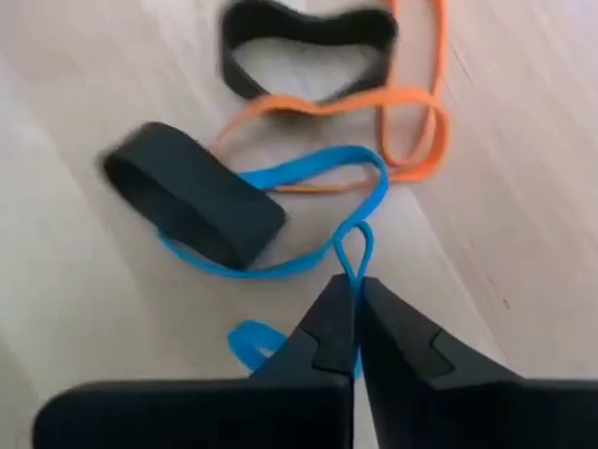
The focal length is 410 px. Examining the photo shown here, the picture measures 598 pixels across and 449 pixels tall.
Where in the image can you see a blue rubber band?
(293,212)

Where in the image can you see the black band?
[196,193]

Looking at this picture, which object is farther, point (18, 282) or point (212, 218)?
point (18, 282)

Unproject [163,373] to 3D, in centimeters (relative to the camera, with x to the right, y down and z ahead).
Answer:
(-4.4, 4.9, 13.5)

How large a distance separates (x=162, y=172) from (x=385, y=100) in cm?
7.0

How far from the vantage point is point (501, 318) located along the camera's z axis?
136 mm

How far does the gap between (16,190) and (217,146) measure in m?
0.066

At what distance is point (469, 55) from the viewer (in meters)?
0.134

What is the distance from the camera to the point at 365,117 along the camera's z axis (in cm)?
13.4

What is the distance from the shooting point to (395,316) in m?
0.081

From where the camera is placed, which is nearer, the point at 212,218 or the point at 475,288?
the point at 212,218

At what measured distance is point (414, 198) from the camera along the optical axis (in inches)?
5.31

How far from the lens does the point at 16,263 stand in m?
0.135

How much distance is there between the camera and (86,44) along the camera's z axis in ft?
0.440

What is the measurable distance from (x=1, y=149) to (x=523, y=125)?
0.568 ft

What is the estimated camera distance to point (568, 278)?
13.5 cm

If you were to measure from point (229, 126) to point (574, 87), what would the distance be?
4.69 inches

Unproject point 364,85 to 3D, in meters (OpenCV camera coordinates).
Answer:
(0.021, -0.044, 0.127)
